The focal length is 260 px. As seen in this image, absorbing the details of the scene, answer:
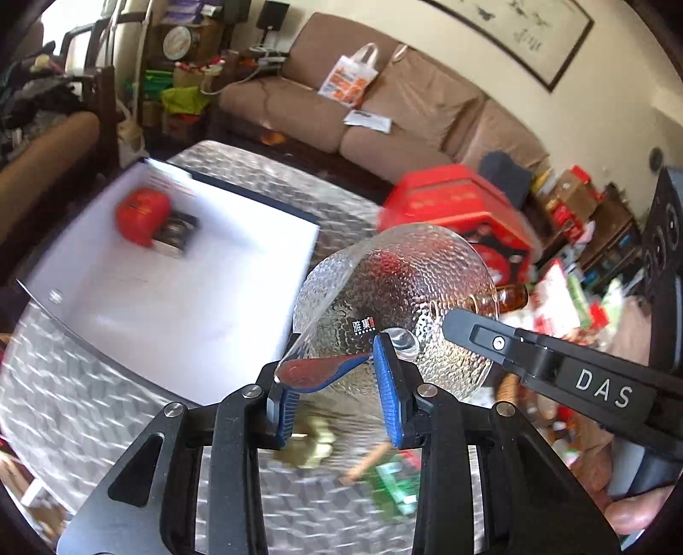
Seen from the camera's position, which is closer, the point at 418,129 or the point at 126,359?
the point at 126,359

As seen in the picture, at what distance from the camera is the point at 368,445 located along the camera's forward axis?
0.319 metres

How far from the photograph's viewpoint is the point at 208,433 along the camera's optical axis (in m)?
0.062

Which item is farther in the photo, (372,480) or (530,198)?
(530,198)

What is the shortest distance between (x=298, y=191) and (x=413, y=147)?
2.808ft

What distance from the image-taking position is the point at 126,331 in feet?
0.927

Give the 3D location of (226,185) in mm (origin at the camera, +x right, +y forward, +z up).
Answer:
(-172, 360, 140)

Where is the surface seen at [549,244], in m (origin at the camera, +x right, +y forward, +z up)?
(1.273, 1.223, 0.199)

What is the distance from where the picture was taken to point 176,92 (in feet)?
3.082

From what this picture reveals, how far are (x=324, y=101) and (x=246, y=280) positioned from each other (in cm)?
115.9

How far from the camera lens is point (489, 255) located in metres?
0.339

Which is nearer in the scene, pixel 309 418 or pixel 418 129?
pixel 309 418

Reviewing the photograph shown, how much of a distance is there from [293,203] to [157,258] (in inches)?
12.68

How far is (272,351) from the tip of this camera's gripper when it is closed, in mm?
258

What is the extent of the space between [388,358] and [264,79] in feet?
5.032

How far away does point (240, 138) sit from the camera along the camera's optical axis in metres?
1.120

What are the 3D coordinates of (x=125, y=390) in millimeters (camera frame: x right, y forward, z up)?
(-288, 243, -153)

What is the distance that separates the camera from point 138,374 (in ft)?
0.859

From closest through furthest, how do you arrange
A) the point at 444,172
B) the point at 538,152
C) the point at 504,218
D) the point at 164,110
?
the point at 504,218 → the point at 444,172 → the point at 164,110 → the point at 538,152

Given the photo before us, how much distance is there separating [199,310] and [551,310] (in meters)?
0.731

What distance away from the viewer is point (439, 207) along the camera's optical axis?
349 millimetres

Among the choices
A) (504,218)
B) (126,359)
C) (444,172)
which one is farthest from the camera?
(444,172)

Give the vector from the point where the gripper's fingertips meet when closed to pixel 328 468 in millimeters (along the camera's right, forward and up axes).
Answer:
(-14, 149, -215)

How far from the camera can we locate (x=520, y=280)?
355 mm

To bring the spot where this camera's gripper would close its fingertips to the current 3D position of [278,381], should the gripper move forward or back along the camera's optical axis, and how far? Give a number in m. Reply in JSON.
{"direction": "back", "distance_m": 0.046}

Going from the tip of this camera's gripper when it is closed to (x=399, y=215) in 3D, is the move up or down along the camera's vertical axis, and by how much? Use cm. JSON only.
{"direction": "up", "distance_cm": 13.4}

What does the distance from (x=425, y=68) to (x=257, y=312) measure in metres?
1.566
